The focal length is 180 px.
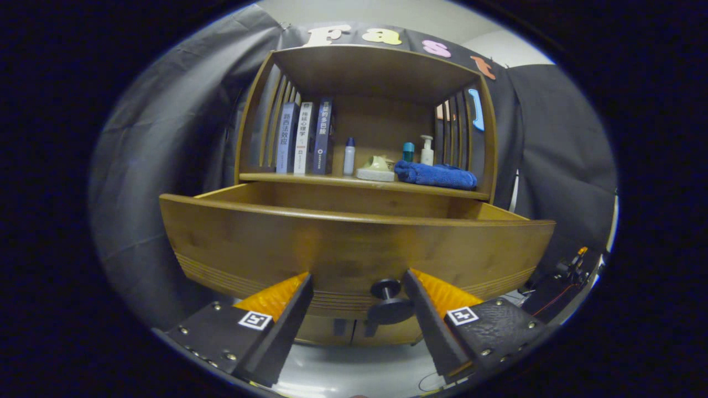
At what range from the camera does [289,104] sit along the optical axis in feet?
1.407

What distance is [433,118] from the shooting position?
1.952ft

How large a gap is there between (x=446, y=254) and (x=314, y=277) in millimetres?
117

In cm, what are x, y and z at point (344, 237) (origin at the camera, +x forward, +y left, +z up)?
(13.3, 1.0, -2.6)

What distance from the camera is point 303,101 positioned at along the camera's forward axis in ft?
1.899

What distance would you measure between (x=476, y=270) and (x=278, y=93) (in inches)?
23.68

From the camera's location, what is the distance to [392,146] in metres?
0.631

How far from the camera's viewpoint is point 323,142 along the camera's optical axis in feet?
1.535

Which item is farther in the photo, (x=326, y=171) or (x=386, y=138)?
(x=386, y=138)

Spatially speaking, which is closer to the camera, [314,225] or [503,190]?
[314,225]

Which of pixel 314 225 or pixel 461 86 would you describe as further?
pixel 461 86

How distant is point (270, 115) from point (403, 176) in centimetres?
38.6

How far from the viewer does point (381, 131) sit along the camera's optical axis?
2.032 feet

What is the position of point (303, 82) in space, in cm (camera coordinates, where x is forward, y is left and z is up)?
(45.8, 18.6, 48.6)

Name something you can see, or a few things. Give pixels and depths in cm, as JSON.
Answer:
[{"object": "teal-capped bottle", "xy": [408, 152], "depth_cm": 54.7}, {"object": "folded blue towel", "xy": [437, 175], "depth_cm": 36.1}, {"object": "small white bottle", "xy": [349, 156], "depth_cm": 54.3}, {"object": "countertop", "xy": [310, 178], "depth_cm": 31.0}]

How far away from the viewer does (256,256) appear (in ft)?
0.445

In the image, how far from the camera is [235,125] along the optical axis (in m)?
0.579

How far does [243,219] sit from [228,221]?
0.019 metres
